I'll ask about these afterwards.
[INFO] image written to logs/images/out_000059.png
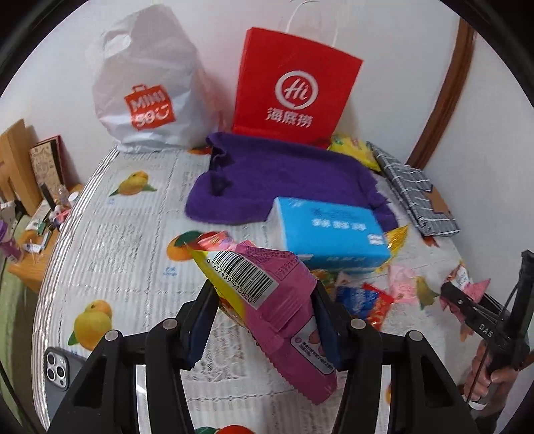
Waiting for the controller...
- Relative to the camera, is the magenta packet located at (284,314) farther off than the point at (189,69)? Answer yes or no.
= No
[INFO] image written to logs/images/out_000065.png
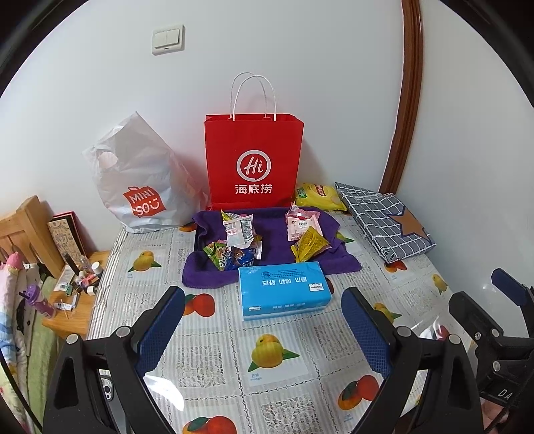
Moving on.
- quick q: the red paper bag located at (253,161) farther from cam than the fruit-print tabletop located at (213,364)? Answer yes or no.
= Yes
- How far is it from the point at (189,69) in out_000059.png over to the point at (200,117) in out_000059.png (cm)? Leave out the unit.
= 10.3
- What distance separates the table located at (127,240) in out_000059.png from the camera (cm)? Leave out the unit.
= 22.8
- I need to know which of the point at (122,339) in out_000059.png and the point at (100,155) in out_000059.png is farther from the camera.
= point at (100,155) in out_000059.png
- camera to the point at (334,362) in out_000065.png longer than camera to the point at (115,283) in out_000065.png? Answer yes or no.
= No
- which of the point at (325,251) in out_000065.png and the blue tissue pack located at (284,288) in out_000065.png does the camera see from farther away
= point at (325,251) in out_000065.png
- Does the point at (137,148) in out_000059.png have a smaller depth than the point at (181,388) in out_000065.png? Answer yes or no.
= No
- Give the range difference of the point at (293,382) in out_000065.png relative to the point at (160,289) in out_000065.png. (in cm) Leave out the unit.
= -11.9
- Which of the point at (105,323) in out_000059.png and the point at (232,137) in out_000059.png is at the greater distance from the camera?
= point at (232,137) in out_000059.png
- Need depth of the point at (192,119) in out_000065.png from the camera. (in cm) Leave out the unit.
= 48.0
